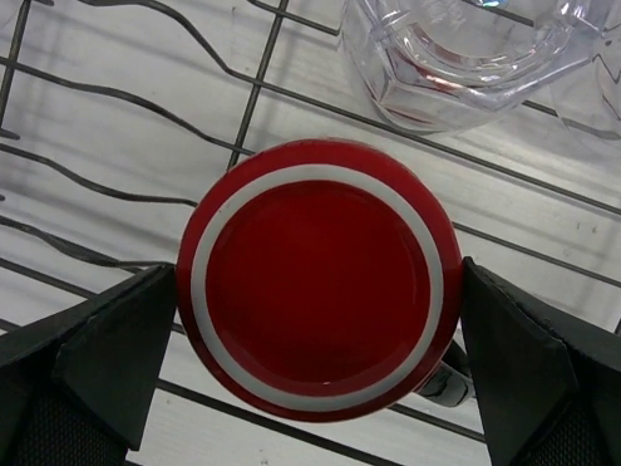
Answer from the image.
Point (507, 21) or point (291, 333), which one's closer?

point (507, 21)

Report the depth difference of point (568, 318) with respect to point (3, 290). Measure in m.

-0.172

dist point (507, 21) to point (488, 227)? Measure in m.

0.130

